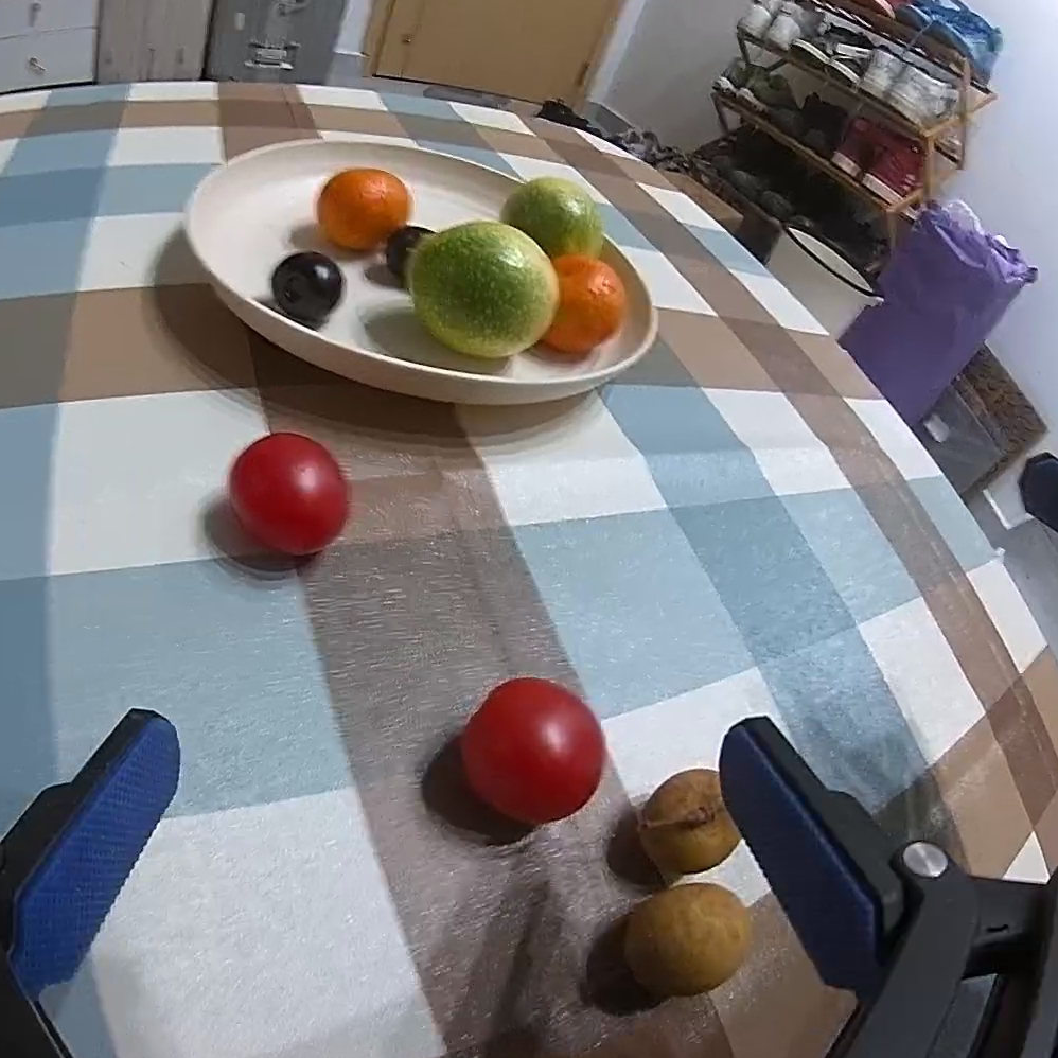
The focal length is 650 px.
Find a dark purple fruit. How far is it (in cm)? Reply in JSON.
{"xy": [303, 282], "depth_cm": 20.8}
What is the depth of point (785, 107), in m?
1.248
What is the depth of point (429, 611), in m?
0.170
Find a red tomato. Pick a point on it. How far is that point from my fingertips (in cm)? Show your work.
Where the fingertips would meet: pixel (447, 698), depth ≈ 13.1 cm
Red tomato: pixel (532, 746), depth ≈ 12.5 cm
Forward = object depth - fingertip depth = 12.5 - 13.1 = -0.6 cm
Right of the fingertips ≈ 1.7 cm
Down from the fingertips ≈ 0.9 cm
Total distance = √(forward² + right² + down²) = √((-0.6)² + 1.7² + 0.9²) = 2.0 cm
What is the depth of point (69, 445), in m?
0.167
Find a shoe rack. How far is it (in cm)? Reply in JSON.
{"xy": [945, 139], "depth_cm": 95.6}
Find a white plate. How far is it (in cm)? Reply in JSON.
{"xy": [250, 211], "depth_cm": 25.2}
